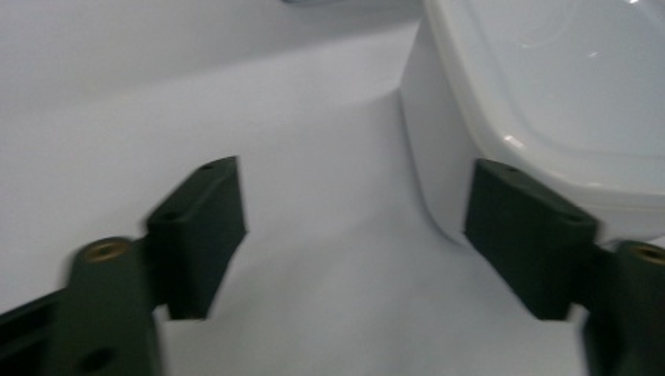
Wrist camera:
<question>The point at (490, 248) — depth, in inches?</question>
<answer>Around 3.7 in.</answer>
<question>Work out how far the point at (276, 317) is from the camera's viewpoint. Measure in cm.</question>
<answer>Roughly 12.1 cm from the viewpoint.</answer>
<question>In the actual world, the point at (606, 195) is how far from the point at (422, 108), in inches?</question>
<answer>Close to 3.4 in.</answer>
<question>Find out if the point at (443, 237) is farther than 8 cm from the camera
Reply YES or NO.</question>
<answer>YES</answer>
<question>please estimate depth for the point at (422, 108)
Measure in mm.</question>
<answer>I'd say 164 mm.</answer>
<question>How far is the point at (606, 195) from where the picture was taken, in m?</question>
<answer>Around 0.096 m.</answer>
